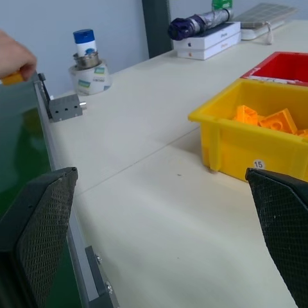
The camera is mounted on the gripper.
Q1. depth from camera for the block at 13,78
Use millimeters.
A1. 378

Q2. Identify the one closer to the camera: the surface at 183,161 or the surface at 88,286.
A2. surface at 88,286

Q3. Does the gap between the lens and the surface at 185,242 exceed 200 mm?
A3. Yes.

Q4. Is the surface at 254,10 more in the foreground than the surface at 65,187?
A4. No.

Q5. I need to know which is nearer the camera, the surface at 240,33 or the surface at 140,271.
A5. surface at 140,271

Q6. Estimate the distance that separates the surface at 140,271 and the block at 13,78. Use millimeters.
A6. 339

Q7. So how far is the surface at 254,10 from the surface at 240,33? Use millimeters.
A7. 130

